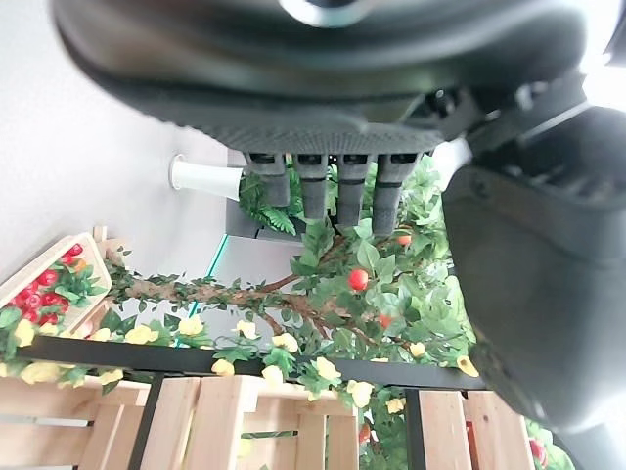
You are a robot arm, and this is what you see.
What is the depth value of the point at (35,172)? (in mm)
913
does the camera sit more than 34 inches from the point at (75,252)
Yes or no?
yes
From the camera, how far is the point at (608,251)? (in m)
0.07
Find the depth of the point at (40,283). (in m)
1.00
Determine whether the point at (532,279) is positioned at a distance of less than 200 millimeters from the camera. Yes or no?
yes
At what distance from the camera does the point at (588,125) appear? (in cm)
6
